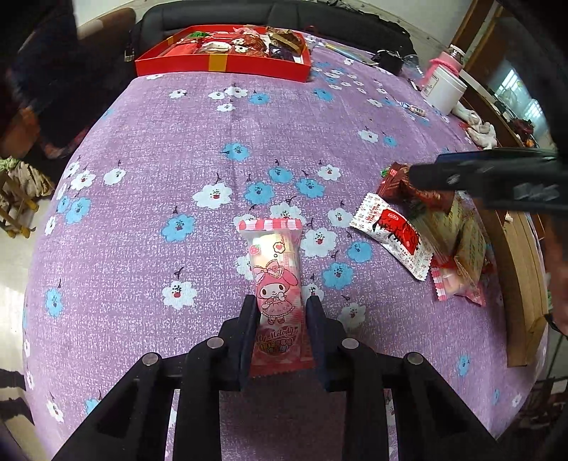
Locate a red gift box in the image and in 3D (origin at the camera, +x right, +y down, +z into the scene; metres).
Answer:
[220,65], at (-0.083, -0.244, 0.215)

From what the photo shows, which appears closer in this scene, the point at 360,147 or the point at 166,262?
the point at 166,262

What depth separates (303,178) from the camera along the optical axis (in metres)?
0.170

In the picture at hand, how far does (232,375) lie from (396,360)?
2.43 inches

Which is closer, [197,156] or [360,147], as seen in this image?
[197,156]

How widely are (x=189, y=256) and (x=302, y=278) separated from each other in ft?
0.240

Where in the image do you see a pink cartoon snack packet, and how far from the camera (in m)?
(275, 262), 0.121 m

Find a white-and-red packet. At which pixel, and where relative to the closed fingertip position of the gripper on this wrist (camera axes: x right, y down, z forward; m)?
(390, 230), offset (0.079, -0.045, 0.012)

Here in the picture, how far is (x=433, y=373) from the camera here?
0.174 ft

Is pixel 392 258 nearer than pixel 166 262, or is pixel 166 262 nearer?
pixel 166 262

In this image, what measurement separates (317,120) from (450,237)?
175 millimetres

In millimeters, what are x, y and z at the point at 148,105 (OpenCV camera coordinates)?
(-148, -156, 174)

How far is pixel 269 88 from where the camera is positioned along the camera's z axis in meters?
0.218

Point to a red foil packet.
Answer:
[408, 188]

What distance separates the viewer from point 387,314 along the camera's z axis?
137 mm

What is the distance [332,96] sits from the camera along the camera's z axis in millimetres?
235

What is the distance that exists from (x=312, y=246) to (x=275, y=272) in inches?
1.61

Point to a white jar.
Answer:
(443, 90)

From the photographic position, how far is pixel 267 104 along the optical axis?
204 millimetres

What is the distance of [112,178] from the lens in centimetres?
13.6

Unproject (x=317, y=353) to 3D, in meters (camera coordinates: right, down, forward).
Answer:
(0.015, 0.043, 0.078)

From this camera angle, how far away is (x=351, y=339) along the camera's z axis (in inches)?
3.07
